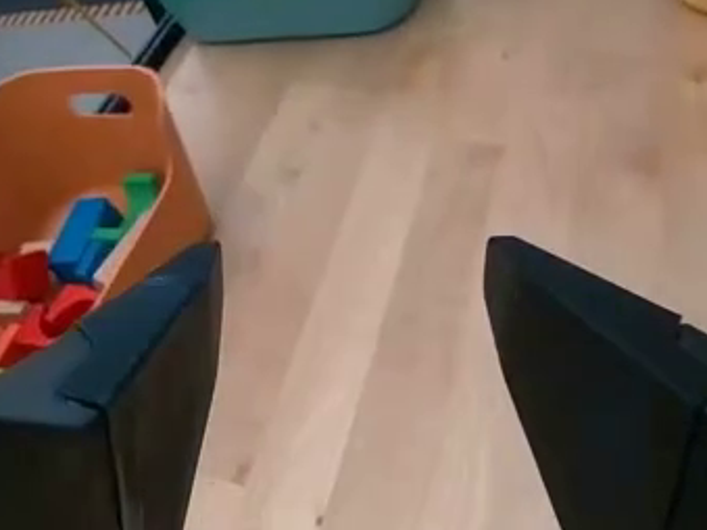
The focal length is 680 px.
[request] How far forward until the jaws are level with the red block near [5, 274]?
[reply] ~31.2 centimetres
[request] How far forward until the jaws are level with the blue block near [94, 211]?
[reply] ~36.4 centimetres
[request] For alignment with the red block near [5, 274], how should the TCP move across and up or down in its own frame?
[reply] left by 20.5 centimetres; down by 17.4 centimetres
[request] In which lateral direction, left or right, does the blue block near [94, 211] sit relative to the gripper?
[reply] left
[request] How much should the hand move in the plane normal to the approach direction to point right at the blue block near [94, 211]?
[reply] left by 15.5 centimetres; down by 15.0 centimetres
